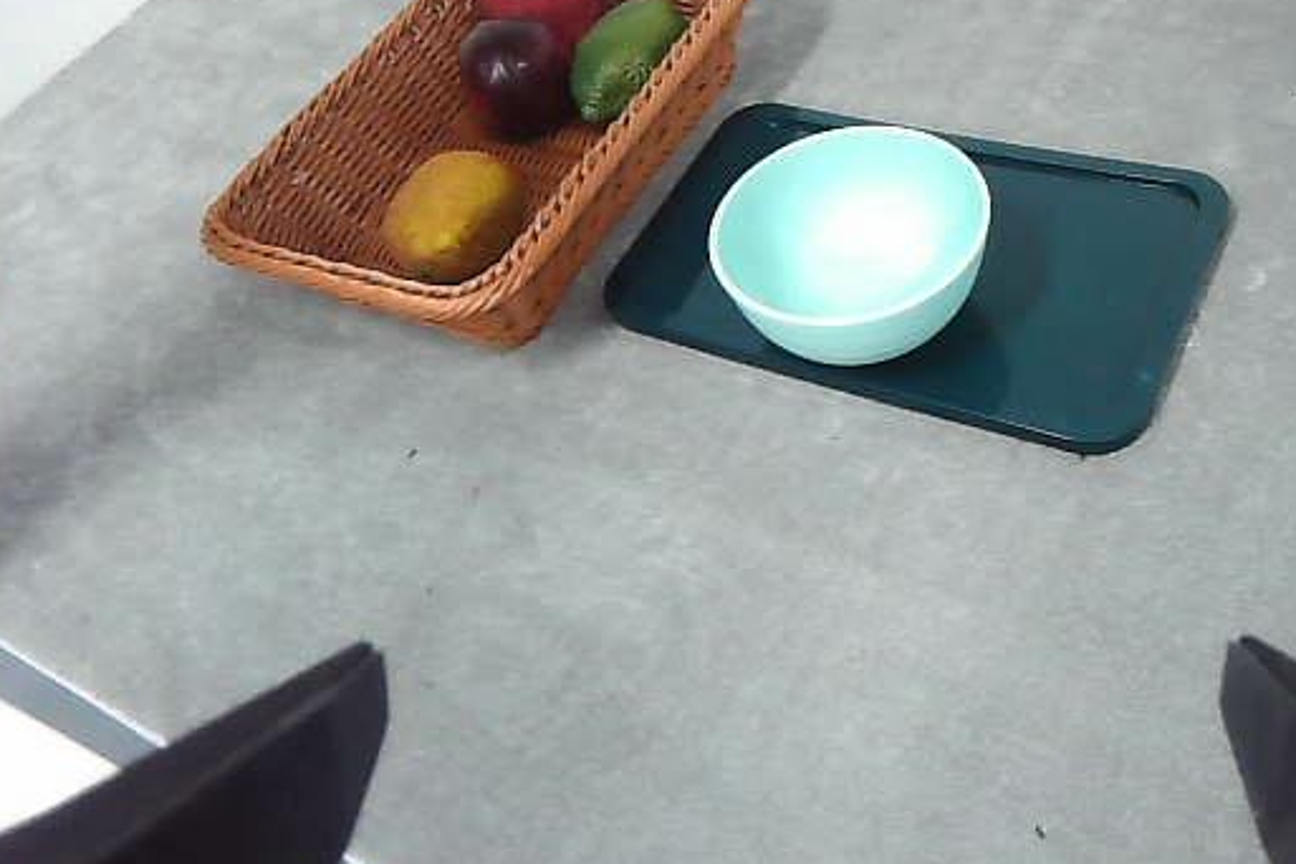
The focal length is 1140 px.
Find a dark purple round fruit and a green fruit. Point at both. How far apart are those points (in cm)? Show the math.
Dark purple round fruit: at (511, 64), depth ≈ 59.4 cm
Green fruit: at (622, 54), depth ≈ 58.9 cm
Gap in the image plane ≈ 5.9 cm
Depth gap = 59.4 − 58.9 = 0.5 cm
Total distance = √(gap in the image plane² + depth gap²) = √(5.9² + 0.5²) = 5.9 cm
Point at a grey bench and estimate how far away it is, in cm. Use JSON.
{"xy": [809, 582], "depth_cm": 44.4}
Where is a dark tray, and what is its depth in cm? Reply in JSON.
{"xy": [1087, 304], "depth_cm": 49.8}
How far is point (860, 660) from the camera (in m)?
0.420
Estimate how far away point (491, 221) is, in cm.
55.4
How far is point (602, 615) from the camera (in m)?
0.453
